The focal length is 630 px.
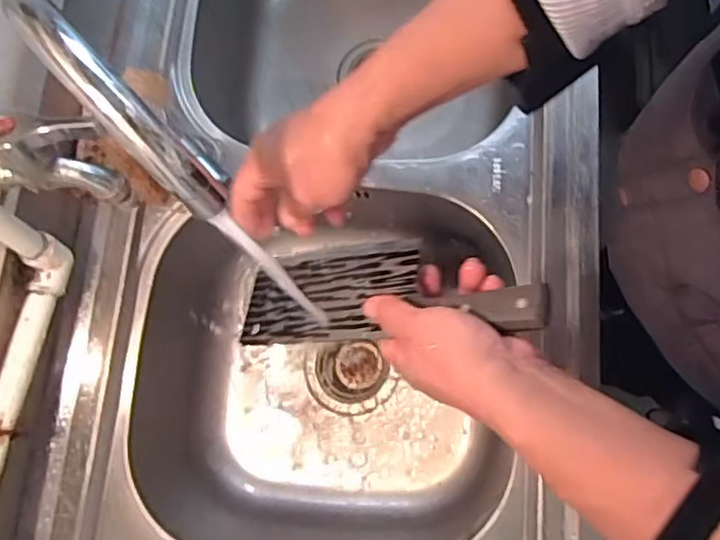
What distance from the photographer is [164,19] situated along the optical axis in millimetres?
656

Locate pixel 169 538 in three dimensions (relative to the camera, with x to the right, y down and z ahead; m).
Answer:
(-0.156, 0.225, 0.585)

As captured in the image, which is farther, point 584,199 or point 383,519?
point 383,519

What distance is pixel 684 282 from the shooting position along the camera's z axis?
364 mm

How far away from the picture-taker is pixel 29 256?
0.531 meters

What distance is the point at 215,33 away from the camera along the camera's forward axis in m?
0.797

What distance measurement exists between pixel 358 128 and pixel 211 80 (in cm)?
47.1

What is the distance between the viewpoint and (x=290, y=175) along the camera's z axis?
41.2 cm

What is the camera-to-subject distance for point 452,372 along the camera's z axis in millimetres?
383

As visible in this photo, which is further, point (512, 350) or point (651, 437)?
point (512, 350)

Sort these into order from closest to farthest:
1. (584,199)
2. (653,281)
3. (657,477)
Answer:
(657,477) < (653,281) < (584,199)

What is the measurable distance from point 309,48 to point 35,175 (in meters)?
0.488

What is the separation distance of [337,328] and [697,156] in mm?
287

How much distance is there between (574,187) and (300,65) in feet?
1.374

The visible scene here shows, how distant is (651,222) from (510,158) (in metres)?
0.236

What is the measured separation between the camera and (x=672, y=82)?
434 millimetres

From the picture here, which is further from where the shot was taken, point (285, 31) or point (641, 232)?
point (285, 31)

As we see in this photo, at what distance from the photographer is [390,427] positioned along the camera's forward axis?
2.405 ft

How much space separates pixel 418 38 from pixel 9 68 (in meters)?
0.366

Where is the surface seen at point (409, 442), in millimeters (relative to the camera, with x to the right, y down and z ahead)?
(61, 190, 723)

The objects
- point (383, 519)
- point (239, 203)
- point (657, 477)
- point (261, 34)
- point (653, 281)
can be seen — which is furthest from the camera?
point (261, 34)

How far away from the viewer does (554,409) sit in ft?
1.180

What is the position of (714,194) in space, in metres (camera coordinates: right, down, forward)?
(0.205, -0.044, 0.337)
